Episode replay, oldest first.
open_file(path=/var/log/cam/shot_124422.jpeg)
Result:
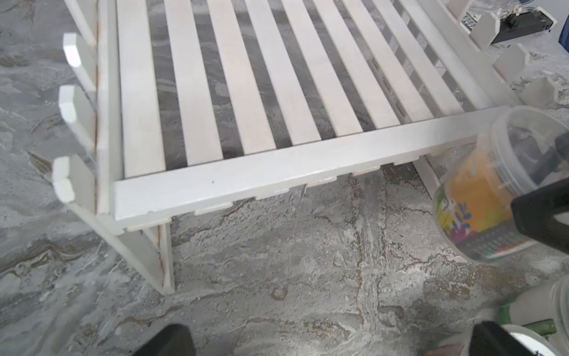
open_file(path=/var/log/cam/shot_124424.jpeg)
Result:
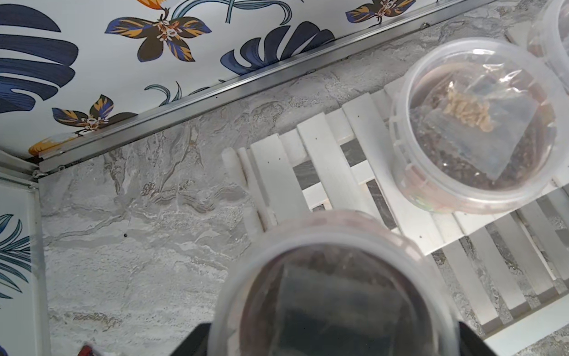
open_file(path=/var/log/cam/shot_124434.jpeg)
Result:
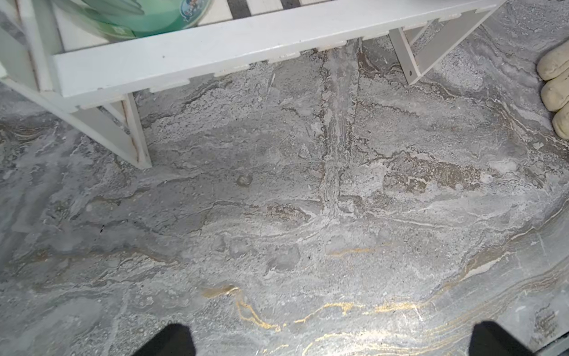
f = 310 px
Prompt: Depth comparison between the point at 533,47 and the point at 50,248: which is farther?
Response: point at 533,47

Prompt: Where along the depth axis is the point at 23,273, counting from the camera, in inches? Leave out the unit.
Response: 10.5

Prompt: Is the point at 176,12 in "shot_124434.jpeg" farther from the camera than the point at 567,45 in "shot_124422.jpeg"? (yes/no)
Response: No.

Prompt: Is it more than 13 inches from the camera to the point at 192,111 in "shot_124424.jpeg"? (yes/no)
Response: Yes.

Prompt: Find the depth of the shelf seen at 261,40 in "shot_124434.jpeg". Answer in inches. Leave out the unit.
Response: 6.5

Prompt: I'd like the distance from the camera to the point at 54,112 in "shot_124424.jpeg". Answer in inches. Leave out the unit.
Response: 20.8

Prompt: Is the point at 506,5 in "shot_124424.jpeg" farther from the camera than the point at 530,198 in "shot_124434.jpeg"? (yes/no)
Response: Yes.

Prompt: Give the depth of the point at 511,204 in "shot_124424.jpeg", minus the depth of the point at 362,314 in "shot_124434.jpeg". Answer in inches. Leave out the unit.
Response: -7.1

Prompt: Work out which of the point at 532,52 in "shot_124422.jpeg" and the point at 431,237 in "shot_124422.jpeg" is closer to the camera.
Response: point at 431,237 in "shot_124422.jpeg"

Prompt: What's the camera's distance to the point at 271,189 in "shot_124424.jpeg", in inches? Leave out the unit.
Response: 7.4

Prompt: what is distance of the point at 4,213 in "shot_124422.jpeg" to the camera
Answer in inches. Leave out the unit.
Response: 11.9

